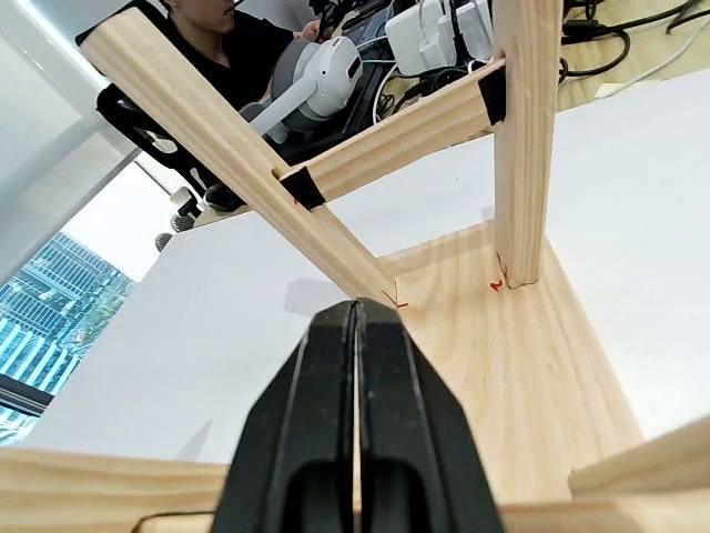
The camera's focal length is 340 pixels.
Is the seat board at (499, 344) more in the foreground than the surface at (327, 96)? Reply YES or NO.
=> YES
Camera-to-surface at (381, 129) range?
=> Roughly 16.2cm
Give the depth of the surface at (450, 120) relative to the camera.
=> Roughly 15.6cm
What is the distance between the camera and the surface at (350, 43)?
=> Roughly 50.6cm
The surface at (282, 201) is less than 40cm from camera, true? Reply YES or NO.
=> YES
